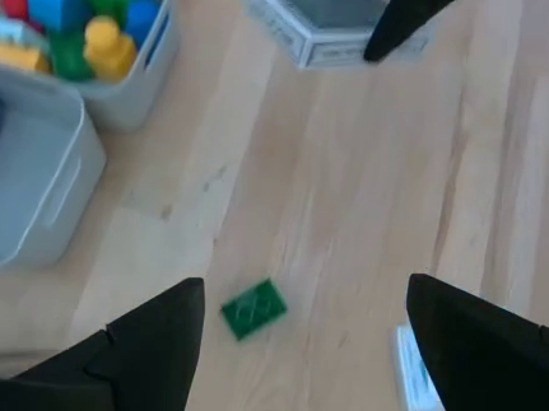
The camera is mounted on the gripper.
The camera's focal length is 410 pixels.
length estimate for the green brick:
47 mm
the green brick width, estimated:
31 mm
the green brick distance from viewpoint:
323 mm
